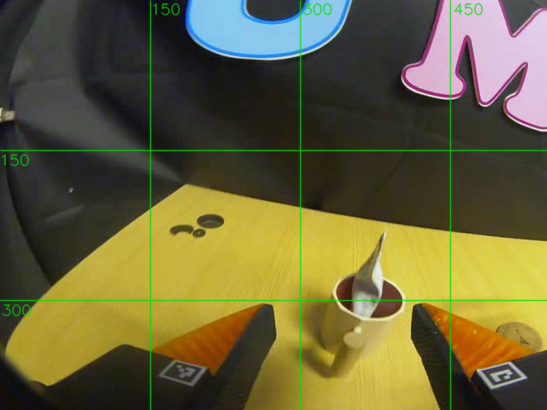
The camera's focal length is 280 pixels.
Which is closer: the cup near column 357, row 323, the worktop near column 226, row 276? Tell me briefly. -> The cup is the nearer one.
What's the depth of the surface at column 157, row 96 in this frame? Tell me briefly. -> Looks like 477 millimetres.
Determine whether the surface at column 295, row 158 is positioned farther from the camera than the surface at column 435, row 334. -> Yes.
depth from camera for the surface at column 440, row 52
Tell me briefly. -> Around 319 millimetres.
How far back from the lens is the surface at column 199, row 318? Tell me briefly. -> 311 millimetres from the camera.
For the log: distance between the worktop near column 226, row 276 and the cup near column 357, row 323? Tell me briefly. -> Just about 221 millimetres.
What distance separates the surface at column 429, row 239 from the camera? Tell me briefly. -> Somewhere near 504 millimetres.
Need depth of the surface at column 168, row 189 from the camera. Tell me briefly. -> Approximately 638 millimetres.
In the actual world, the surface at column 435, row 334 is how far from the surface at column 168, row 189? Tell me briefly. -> 640 millimetres
